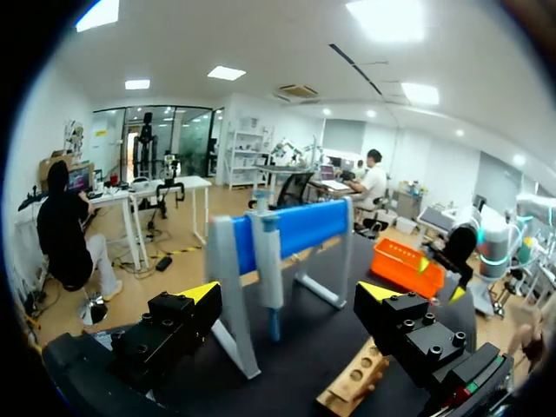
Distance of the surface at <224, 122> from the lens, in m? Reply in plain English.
The estimated depth of the surface at <224, 122> from the camera is 4.201 metres.
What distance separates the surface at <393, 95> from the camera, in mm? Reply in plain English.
The surface at <393, 95> lies at roughly 2516 millimetres from the camera.
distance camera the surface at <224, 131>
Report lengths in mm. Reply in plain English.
Along the camera's viewing axis, the surface at <224, 131> is 4242 millimetres out.
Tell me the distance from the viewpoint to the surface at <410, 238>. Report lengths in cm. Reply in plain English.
Seen from the camera, the surface at <410, 238> lies at a depth of 293.1 centimetres.
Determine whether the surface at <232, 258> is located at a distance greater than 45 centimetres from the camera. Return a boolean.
false
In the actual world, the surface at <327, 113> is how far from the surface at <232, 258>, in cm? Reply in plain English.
A string stretched from the surface at <327, 113> to the surface at <232, 258> would measure 584.7 centimetres.
